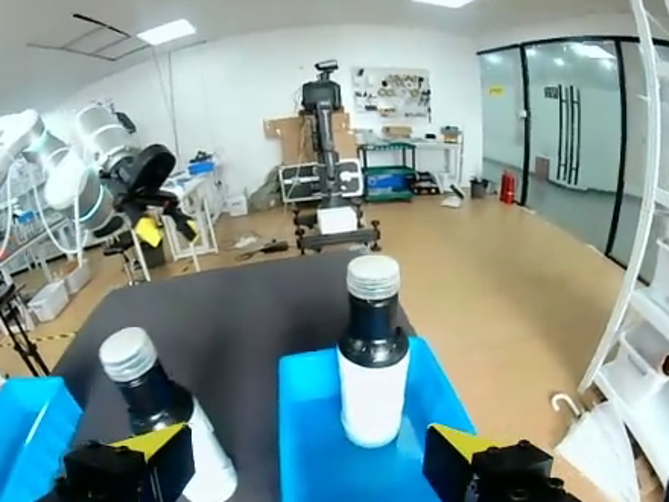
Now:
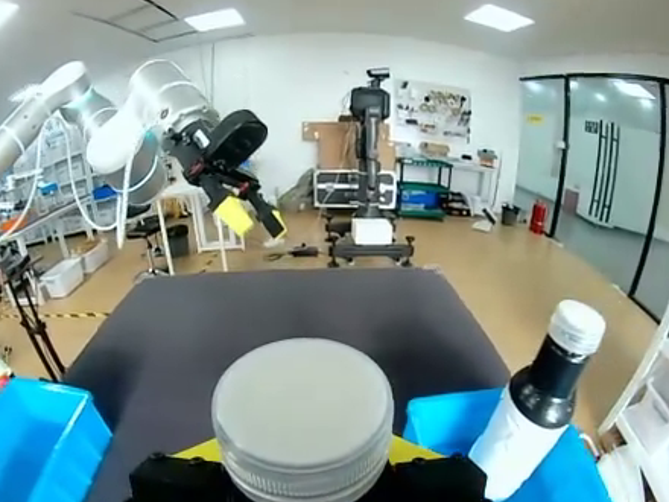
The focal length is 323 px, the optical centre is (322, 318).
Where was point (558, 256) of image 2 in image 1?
[530, 223]
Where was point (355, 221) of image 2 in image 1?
[319, 212]
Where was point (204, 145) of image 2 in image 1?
[126, 179]
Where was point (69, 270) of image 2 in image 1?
[54, 293]
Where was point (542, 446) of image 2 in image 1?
[379, 388]
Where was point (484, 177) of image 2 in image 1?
[450, 153]
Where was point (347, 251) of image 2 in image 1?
[315, 242]
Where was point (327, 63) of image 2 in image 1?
[282, 60]
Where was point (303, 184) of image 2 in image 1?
[271, 181]
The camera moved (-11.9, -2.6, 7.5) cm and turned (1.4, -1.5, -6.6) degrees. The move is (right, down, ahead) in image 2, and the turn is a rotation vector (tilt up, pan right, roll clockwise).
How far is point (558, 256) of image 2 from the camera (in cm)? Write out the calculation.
In image 1: (530, 223)
Lens distortion: too large to triangulate
Depth ≈ 285.0 cm
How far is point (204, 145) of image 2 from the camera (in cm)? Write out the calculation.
In image 1: (126, 179)
Lens distortion: too large to triangulate
Depth ≈ 33.5 cm
